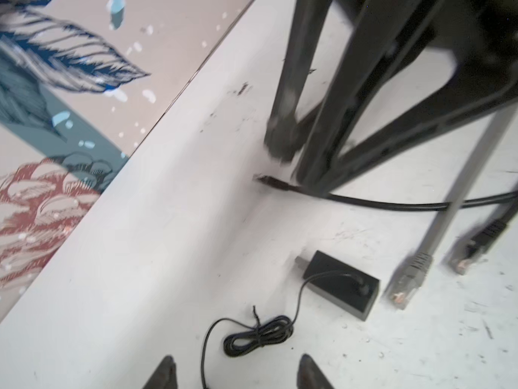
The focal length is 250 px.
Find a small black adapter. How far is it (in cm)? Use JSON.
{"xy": [352, 293], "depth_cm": 18.4}
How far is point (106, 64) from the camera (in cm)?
43.4
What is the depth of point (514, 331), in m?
0.162
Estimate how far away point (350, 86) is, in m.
0.076
